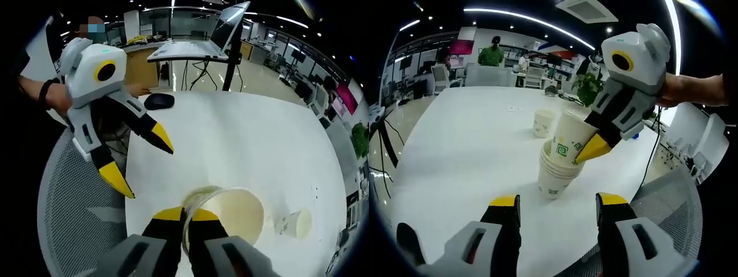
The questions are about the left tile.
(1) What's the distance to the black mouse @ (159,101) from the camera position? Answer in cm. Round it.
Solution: ~36 cm
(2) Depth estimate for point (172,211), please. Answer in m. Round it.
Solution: ~0.09 m
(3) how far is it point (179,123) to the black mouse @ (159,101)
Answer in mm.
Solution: ~104 mm
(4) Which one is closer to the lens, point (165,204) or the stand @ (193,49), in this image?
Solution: point (165,204)
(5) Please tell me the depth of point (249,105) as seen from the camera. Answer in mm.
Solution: ~404 mm
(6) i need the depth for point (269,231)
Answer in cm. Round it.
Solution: ~18 cm
